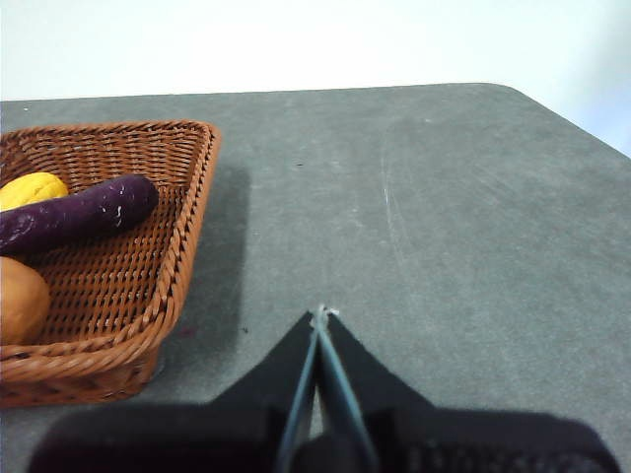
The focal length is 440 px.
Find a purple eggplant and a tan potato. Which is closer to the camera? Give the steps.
Purple eggplant: at (80, 215), depth ≈ 29.7 cm
Tan potato: at (21, 299), depth ≈ 23.1 cm
Depths: 23.1 < 29.7
Answer: tan potato
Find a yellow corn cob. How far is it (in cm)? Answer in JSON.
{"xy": [31, 188], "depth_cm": 32.9}
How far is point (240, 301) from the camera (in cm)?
30.9
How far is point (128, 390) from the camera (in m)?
0.24
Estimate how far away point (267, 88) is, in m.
0.69
